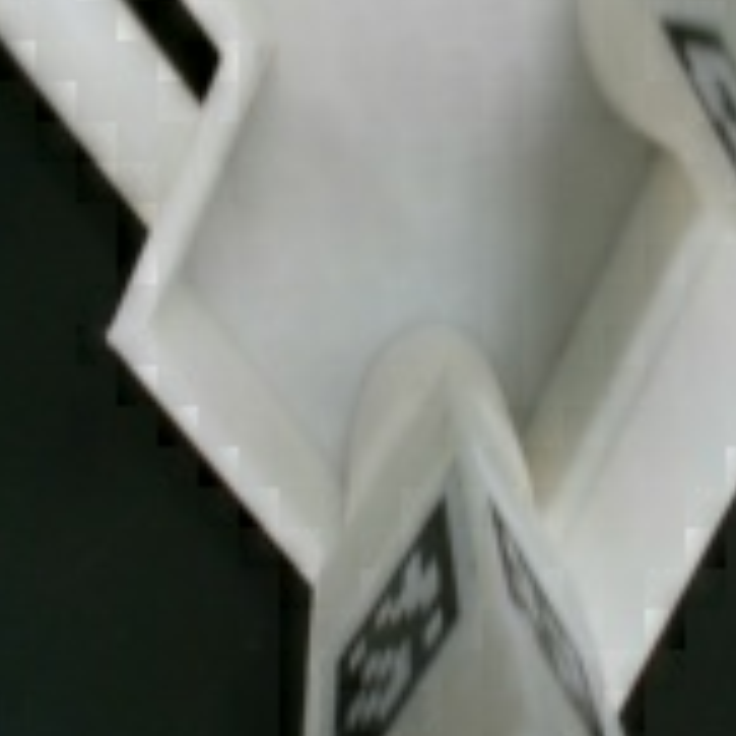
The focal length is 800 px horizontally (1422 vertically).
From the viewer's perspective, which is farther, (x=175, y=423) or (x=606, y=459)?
(x=175, y=423)

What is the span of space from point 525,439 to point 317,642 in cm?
5.7

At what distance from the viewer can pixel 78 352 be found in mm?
161

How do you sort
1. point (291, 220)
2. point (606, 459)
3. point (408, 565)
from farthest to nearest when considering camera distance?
point (291, 220) > point (606, 459) > point (408, 565)

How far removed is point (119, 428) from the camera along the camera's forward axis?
16.3cm

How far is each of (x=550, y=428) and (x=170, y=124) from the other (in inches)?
2.90

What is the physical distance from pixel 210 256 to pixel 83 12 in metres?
0.033

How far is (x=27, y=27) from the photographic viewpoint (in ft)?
0.436

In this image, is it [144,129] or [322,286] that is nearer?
[144,129]

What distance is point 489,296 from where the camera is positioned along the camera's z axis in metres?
0.157

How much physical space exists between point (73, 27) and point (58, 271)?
34 millimetres

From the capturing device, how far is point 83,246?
15.8cm

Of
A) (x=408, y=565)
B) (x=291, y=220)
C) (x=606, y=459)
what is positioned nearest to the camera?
(x=408, y=565)

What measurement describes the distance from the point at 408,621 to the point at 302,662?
7.8cm

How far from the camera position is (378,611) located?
106 millimetres

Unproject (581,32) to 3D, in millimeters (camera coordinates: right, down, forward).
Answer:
(40, -35, 148)

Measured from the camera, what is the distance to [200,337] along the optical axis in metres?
0.147

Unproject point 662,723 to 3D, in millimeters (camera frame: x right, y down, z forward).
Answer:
(66, 45, 173)

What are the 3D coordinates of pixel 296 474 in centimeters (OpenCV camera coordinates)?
(-1.3, 1.1, 14.6)

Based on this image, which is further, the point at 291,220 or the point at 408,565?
the point at 291,220

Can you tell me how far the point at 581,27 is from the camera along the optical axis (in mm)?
147

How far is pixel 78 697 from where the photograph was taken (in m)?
0.171

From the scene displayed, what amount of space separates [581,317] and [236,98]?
71 mm
